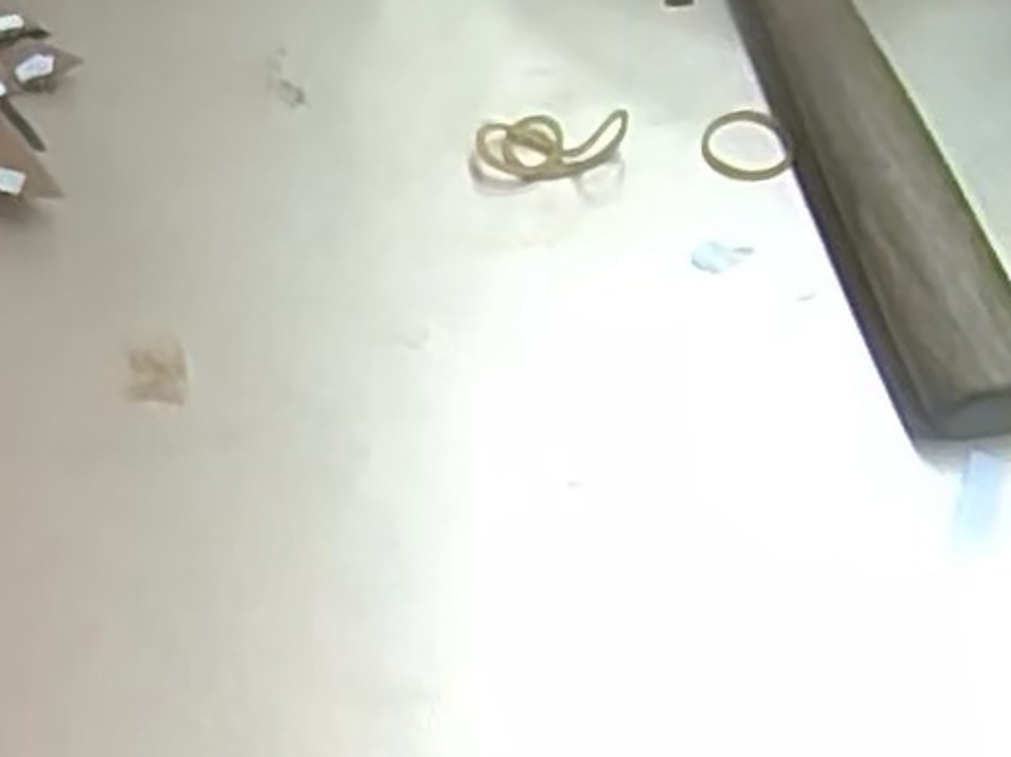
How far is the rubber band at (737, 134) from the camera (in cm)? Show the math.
Opposite edges: (699, 147), (791, 147)
Real span ≈ 2.1 cm
Apparent span = 791 − 699 = 92 px
Focal length ≈ 1390 px
Distance from the camera = focal length × real span ÷ apparent span = 1390 × 2.1 ÷ 92 = 31.7 cm
